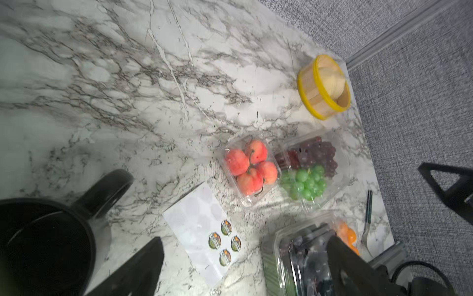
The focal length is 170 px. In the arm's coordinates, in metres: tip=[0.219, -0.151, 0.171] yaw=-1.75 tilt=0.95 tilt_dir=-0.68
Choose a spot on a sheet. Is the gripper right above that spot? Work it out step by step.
Sheet: pixel (205, 231)
Going straight down, the gripper lands at: (176, 225)
Gap right in the image ≈ 0.040 m
Gap up in the image ≈ -0.008 m
Image right, in the arm's axes = (cos(yaw), sin(yaw)) = (cos(-1.75), sin(-1.75)) = (-0.178, -0.984)
Image up, in the arm's axes = (-sin(yaw), cos(yaw)) = (0.984, -0.178)
Move = gap right × image right + gap up × image up = 0.040 × (-0.178, -0.984) + (-0.008) × (0.984, -0.178) = (-0.015, -0.038) m
Target = tip + move = (0.219, -0.151) + (-0.015, -0.038) = (0.204, -0.189) m
Distance to move = √((-0.015)² + (-0.038)²) = 0.041 m
Lined up (within 0.02 m)? 0.041 ≥ 0.02, so no
